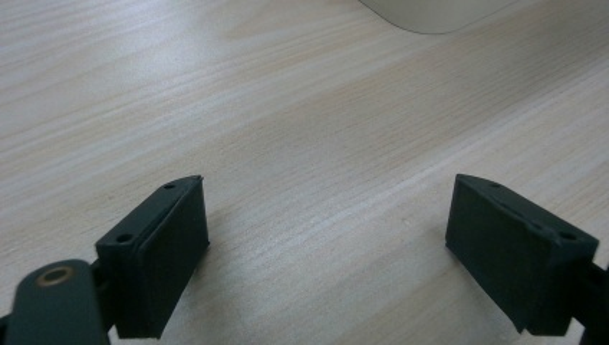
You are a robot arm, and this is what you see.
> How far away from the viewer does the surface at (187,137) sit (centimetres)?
12.8 cm
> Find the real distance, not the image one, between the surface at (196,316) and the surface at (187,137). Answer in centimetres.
6.9 cm
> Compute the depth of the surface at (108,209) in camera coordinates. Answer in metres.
0.112 m
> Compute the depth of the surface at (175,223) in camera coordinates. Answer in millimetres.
73 mm
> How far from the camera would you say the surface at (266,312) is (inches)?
3.8 in
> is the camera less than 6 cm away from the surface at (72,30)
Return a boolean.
False
